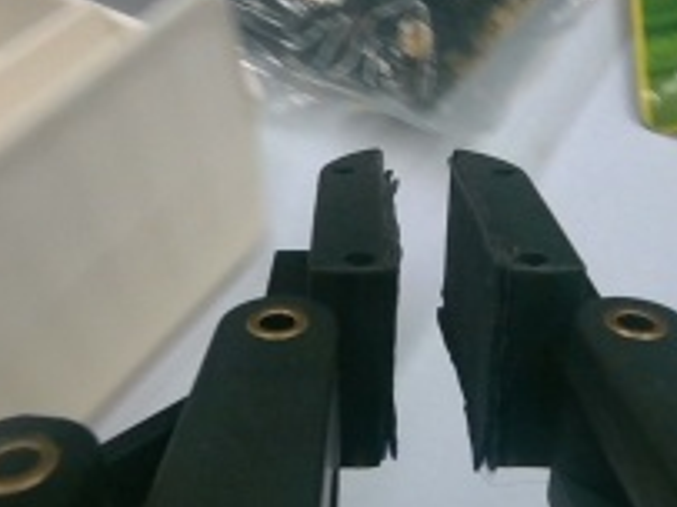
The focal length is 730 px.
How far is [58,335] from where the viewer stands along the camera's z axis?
0.496ft

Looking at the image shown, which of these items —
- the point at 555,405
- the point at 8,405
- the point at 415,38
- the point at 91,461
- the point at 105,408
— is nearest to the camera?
the point at 91,461

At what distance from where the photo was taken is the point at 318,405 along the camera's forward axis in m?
0.066

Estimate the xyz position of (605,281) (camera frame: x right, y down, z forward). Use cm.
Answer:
(7.4, 0.8, 19.9)

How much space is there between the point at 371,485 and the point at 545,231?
0.097 metres

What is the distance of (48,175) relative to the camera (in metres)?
0.128

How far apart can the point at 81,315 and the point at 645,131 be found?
18.5cm

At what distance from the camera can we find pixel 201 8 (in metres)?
0.142

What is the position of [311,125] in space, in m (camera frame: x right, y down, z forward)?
(-0.009, -0.045, 0.254)

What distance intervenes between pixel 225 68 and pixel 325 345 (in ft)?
0.324

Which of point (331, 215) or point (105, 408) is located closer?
point (331, 215)

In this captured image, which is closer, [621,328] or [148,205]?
[621,328]

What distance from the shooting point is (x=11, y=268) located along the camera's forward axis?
13.1 cm

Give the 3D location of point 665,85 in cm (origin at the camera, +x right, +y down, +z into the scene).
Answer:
(11.1, -5.7, 23.9)

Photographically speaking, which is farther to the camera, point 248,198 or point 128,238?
point 248,198

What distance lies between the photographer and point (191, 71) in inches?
5.82

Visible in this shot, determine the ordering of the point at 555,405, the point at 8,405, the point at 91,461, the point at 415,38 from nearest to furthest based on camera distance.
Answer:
the point at 91,461 → the point at 555,405 → the point at 8,405 → the point at 415,38

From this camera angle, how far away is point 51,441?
0.064 m

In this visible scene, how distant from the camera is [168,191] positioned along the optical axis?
160 mm

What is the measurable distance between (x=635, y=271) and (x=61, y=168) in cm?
15.1

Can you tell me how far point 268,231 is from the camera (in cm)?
22.2

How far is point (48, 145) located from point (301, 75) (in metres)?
0.141

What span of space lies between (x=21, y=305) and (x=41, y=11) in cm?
13.0
